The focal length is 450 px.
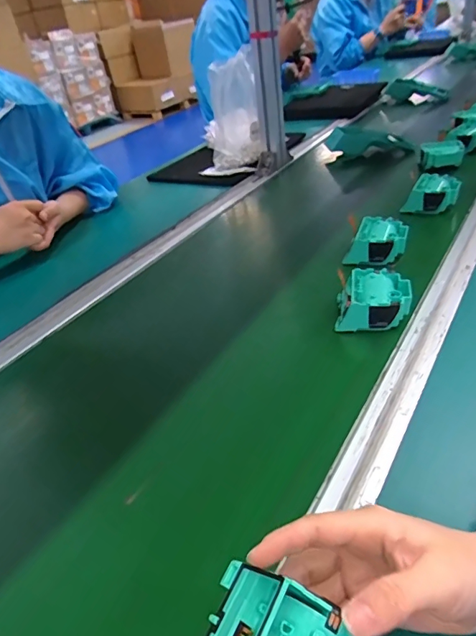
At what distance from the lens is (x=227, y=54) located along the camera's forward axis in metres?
1.402

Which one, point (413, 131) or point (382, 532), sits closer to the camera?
point (382, 532)

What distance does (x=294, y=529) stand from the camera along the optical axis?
232 millimetres

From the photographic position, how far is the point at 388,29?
6.988ft

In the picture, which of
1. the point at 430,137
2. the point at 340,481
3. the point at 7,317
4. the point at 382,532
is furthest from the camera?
the point at 430,137

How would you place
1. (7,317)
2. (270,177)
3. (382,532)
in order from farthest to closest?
(270,177)
(7,317)
(382,532)

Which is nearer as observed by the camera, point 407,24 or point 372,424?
point 372,424

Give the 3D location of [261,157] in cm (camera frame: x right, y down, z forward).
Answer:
(5.3, -35.5, 98.9)

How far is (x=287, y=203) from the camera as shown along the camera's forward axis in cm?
104.8

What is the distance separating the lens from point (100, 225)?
2.862 feet

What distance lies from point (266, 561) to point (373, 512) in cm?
6.4

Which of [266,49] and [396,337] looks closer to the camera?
[396,337]

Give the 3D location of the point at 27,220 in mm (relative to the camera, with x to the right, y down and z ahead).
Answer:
(-336, -156, 716)

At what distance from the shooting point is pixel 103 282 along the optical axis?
2.231ft

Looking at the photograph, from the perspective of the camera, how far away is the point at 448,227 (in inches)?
29.29

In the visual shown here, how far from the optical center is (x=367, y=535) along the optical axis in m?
0.235

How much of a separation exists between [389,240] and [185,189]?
539mm

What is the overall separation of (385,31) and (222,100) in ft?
5.520

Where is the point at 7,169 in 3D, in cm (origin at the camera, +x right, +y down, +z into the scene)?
(-39.4, -25.3, 76.6)

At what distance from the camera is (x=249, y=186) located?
0.959m

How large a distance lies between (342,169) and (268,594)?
2.952 ft

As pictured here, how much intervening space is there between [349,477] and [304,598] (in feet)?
0.514

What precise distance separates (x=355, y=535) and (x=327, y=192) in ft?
2.716
